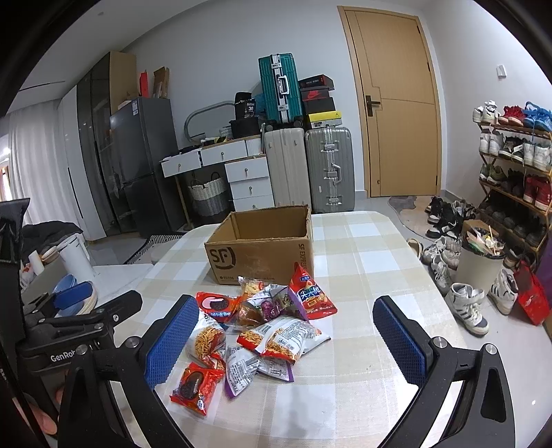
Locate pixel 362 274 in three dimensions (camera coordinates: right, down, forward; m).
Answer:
(0.154, 0.069, 0.403)

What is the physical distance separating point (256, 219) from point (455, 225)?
1.692 m

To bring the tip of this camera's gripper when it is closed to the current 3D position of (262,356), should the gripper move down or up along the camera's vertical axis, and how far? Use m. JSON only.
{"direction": "down", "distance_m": 0.107}

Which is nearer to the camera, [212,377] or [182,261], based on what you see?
[212,377]

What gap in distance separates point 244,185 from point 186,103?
4.232 feet

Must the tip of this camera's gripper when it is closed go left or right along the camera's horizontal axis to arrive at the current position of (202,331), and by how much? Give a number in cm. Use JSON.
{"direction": "left", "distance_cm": 11.3}

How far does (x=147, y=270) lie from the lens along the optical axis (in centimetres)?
72.4

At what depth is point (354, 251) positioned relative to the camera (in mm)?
478

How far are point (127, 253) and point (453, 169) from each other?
3.974 m

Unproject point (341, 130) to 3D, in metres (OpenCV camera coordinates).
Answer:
(0.448, -0.876, 1.497)

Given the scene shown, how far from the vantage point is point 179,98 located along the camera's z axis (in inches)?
69.66

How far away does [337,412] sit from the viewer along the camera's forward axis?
18.2 centimetres

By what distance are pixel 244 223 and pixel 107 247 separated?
8.771ft

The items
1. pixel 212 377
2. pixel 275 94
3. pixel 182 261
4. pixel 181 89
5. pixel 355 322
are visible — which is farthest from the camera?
pixel 181 89

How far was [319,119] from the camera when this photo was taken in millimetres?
1532

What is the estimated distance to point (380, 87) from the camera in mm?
1749

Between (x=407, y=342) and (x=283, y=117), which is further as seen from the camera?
(x=283, y=117)

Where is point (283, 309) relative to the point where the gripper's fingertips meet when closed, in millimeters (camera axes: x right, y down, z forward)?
(-5, 56, 141)

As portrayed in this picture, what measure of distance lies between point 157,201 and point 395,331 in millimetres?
2237

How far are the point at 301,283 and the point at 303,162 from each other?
1503mm

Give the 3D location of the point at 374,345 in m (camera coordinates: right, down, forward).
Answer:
(0.128, 0.153, 0.261)

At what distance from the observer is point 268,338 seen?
0.239 m

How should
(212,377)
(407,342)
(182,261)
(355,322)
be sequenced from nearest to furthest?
(407,342)
(212,377)
(355,322)
(182,261)

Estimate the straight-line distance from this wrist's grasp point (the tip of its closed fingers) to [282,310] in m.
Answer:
0.153

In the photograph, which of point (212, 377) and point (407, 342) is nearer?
point (407, 342)

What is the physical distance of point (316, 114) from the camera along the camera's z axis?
1.520 meters

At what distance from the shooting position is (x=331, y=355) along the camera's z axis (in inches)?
10.18
